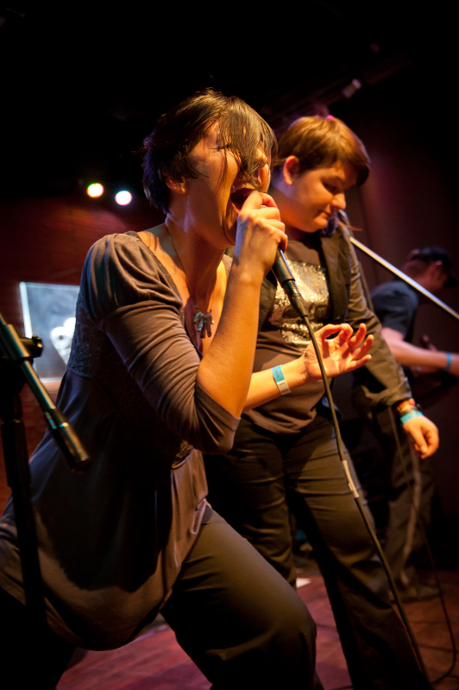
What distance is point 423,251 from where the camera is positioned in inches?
132

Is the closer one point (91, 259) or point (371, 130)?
point (91, 259)

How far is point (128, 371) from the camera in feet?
2.95

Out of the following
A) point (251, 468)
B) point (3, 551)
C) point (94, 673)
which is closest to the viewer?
point (3, 551)

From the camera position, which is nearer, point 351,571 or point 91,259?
point 91,259

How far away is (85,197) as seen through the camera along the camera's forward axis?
4441 mm

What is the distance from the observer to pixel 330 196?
1.70m

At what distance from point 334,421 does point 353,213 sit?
148 inches

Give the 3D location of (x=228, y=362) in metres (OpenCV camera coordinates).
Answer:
(0.00, 0.03, 0.87)

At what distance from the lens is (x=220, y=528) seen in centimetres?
112

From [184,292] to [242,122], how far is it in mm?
376

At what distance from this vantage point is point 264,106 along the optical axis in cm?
388

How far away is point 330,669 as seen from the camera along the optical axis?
78.7 inches

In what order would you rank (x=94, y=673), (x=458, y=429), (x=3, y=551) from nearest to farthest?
(x=3, y=551), (x=94, y=673), (x=458, y=429)

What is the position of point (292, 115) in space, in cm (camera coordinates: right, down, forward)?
(49, -179, 397)

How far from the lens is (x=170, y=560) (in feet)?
3.26

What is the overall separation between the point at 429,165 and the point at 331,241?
2.69 meters

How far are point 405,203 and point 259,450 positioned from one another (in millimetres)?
3241

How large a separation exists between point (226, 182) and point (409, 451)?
8.35 ft

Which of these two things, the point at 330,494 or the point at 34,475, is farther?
the point at 330,494

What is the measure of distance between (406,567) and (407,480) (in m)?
0.52

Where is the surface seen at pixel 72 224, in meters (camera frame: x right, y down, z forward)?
(-1.34, -1.03, 4.36)

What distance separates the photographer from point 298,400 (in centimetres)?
155
